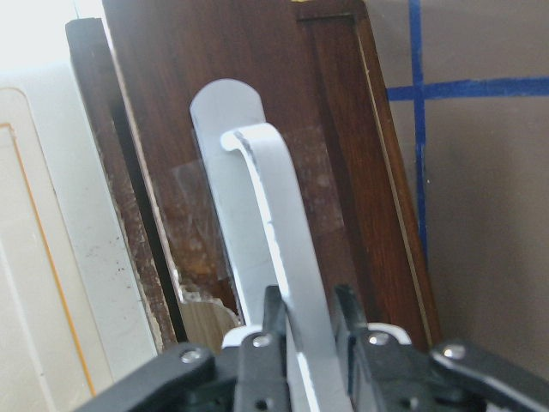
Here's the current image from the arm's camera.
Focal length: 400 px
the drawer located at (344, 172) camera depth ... 28.9cm
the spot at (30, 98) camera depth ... 21.8cm
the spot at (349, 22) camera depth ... 29.2cm
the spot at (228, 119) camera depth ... 16.5cm
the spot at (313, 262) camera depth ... 13.7cm
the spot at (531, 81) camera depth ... 20.7cm
